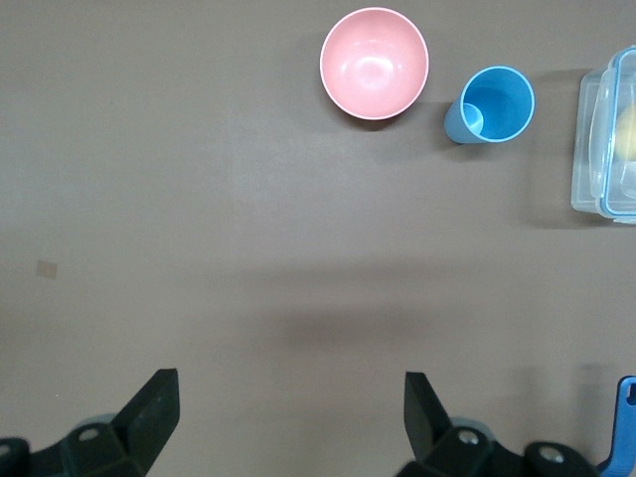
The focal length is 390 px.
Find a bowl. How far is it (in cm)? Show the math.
Location: (374, 55)
Opposite edges: (320, 63), (427, 63)
Span in pixels = 427 - 320 = 107 px
True span ≈ 13.5 cm
Distance = focal length × true span / span in pixels = 390 × 13.5 / 107 = 49.2 cm
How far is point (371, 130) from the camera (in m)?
0.536
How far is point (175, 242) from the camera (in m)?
0.553
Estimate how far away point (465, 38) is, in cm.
52.2
